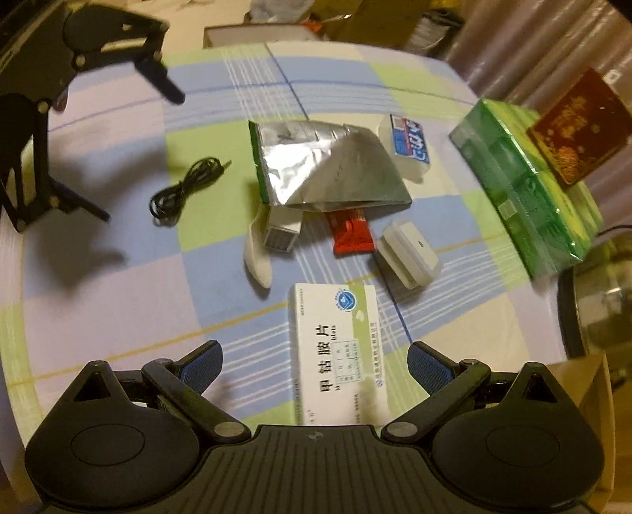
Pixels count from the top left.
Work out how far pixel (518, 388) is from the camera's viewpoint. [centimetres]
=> About 6.7 centimetres
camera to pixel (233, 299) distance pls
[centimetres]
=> About 26.5 centimetres
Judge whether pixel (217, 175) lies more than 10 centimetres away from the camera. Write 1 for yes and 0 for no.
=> 1
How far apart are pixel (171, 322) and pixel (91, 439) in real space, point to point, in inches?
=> About 8.7 inches
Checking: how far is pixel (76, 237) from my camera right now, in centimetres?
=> About 24.4 centimetres
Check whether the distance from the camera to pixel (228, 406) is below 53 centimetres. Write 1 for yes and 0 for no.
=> 1
